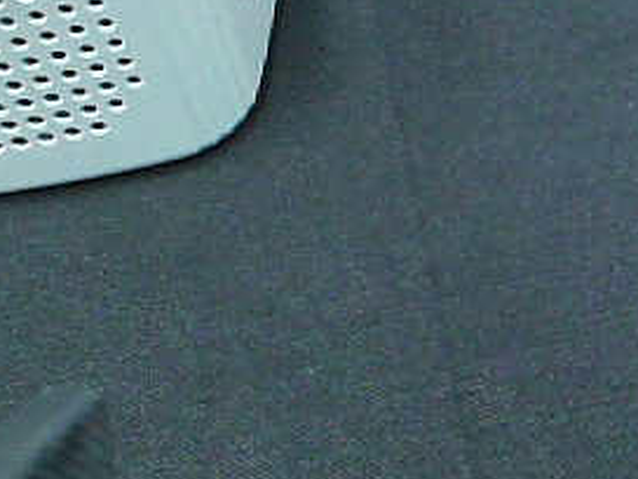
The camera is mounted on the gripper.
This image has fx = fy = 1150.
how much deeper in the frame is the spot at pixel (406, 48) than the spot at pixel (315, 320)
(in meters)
0.070 m

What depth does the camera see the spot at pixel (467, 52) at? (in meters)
0.485 m

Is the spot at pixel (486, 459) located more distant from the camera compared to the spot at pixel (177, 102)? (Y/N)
N

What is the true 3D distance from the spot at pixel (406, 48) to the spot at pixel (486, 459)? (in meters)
0.192 m

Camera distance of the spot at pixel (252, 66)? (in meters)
0.465 m

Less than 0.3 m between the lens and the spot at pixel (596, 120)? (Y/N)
N

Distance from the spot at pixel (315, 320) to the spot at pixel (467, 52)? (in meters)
0.141 m

